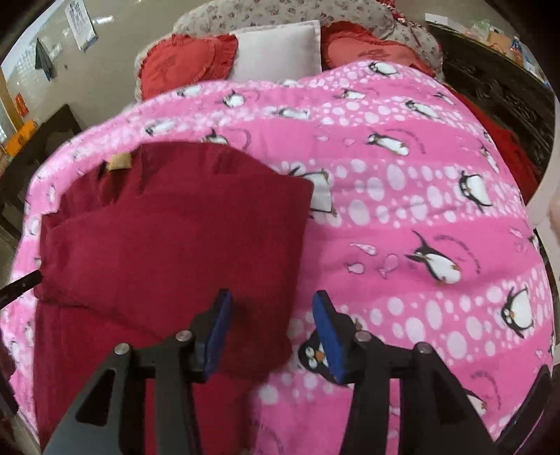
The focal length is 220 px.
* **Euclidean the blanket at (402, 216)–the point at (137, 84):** 108.6 centimeters
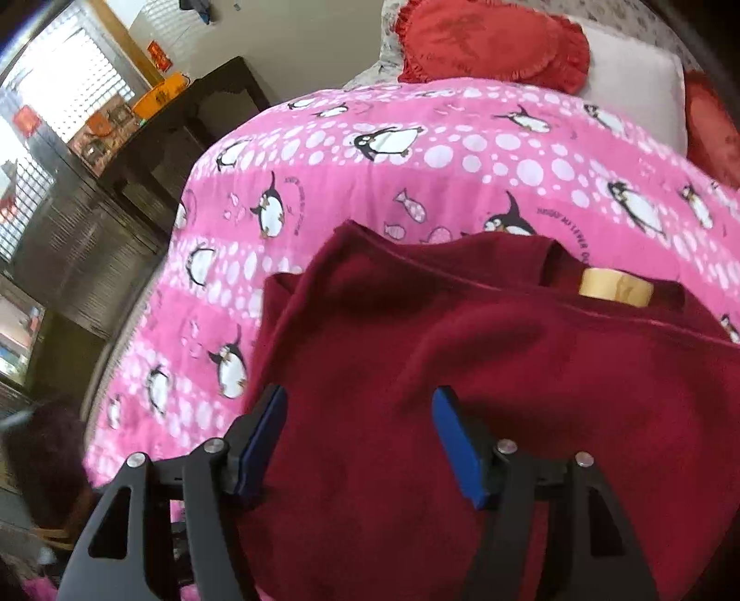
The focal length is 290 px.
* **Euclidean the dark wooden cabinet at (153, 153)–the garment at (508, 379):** 144.8 centimeters
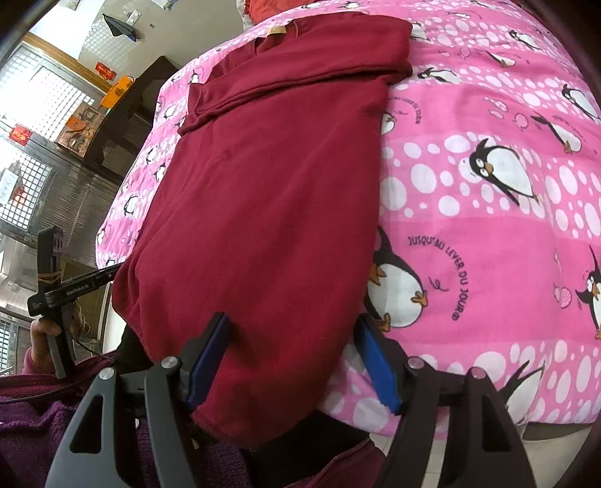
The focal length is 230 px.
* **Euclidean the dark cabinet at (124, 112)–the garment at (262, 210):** 174.2 centimeters
